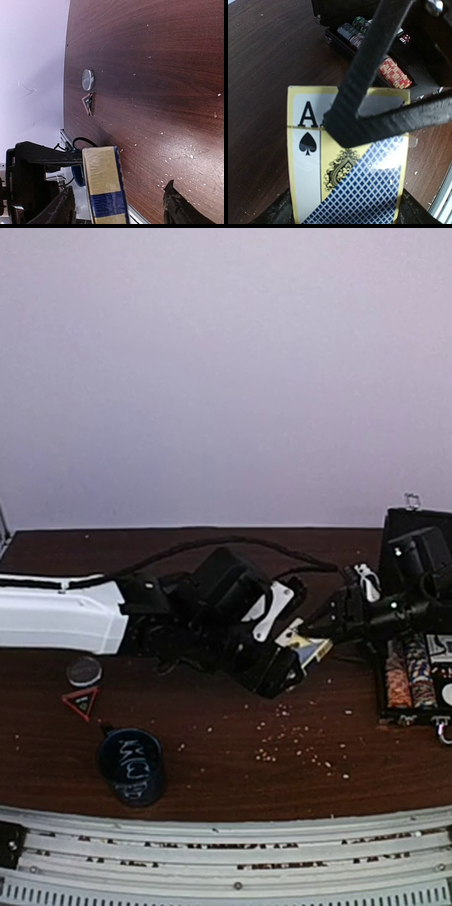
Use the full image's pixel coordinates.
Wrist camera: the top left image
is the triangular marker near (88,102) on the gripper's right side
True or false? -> false
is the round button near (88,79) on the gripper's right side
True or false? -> false
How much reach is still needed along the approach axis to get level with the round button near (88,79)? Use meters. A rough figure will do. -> 0.37 m
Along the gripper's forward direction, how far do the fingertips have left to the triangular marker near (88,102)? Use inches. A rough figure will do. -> 14 in
